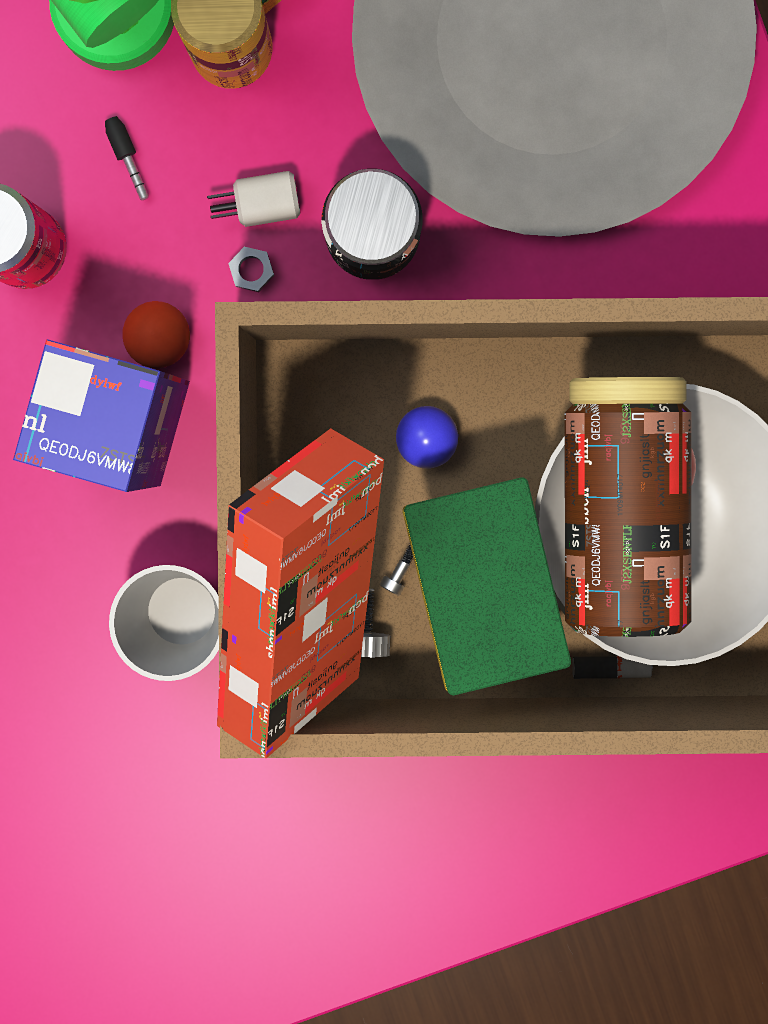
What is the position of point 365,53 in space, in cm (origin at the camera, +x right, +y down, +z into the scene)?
(-1.2, -29.1, 136.0)

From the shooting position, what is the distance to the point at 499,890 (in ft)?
4.583

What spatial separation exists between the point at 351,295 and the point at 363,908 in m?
0.399

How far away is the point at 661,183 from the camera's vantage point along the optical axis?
1364 mm

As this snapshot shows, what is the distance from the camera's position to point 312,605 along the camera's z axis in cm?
116.3

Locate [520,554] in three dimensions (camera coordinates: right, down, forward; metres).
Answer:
(0.080, 0.025, 1.251)

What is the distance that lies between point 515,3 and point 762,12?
89.3 centimetres

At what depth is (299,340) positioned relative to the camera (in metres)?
1.383

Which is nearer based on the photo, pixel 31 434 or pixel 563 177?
pixel 31 434

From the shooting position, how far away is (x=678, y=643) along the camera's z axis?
1.314 meters

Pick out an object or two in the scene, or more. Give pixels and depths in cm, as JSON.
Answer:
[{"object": "jar", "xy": [372, 223], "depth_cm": 128.1}, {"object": "plug", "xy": [125, 152], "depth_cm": 136.9}]

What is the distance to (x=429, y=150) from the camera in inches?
53.81

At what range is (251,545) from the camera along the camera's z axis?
1115mm

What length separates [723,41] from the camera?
1.364 meters

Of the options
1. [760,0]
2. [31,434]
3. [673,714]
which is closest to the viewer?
[31,434]

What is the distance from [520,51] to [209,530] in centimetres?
36.8

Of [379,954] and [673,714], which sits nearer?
[673,714]

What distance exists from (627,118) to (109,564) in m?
0.441
